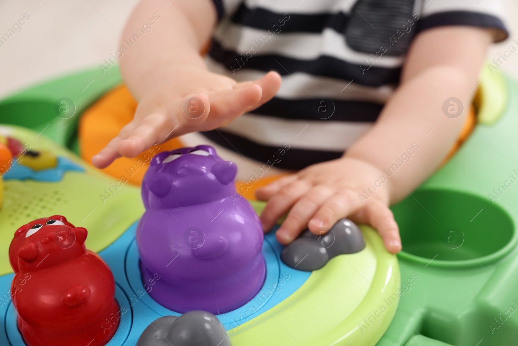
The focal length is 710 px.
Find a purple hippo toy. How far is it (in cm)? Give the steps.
Location: (198, 234)
Opposite edges: (178, 150), (217, 313)
Apparent size = sqrt((217 - 178)^2 + (313 - 150)^2) = 168 px
Physical size: about 8.1 cm
Distance from the camera = focal length * physical size / apparent size = 710 * 8.1 / 168 = 34.2 cm
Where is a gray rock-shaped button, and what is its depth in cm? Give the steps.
Location: (323, 246)
Opposite edges: (283, 260), (360, 232)
Apparent size = sqrt((360 - 283)^2 + (260 - 232)^2) = 82 px
Physical size: about 4.4 cm
Distance from the camera = focal length * physical size / apparent size = 710 * 4.4 / 82 = 38.1 cm
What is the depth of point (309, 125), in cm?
51.8
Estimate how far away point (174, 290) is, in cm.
34.9
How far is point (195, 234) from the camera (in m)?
0.336
